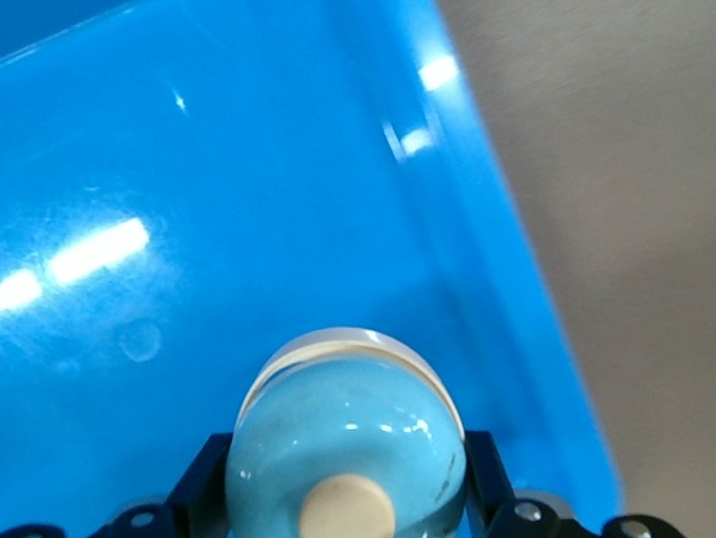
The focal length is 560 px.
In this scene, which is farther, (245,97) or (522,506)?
(245,97)

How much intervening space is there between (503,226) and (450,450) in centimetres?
6.9

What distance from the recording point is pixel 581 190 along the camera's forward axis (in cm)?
19.5

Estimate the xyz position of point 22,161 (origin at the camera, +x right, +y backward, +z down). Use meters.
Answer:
(-0.116, -0.198, -0.037)

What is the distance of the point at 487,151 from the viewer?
162 millimetres

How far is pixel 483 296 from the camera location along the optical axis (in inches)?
7.04

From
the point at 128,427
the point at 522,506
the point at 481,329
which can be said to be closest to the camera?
the point at 522,506

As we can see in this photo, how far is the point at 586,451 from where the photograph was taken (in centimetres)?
17.5

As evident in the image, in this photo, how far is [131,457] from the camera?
8.34 inches

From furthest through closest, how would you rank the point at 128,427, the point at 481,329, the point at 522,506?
the point at 128,427 → the point at 481,329 → the point at 522,506

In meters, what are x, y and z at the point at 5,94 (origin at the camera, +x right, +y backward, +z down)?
(-0.121, -0.195, -0.060)

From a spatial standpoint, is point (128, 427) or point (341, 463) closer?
point (341, 463)

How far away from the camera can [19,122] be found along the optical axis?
0.196 metres

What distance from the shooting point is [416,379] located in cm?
13.7

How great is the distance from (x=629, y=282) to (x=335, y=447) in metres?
0.133

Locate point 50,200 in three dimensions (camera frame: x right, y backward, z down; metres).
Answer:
(-0.107, -0.200, -0.024)

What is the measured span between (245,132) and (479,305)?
0.323ft

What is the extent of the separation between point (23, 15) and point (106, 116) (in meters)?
0.038

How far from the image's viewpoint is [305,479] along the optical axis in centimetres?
12.1

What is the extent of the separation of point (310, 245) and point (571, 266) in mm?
94

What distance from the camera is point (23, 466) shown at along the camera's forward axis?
214 mm

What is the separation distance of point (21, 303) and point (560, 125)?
0.202 metres

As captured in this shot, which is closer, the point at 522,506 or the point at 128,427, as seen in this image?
the point at 522,506
